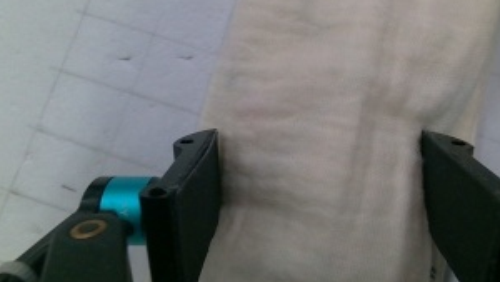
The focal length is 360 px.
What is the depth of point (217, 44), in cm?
11.4
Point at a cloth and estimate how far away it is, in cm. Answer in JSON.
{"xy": [339, 107], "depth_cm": 8.9}
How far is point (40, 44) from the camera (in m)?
0.114
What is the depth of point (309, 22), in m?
0.095
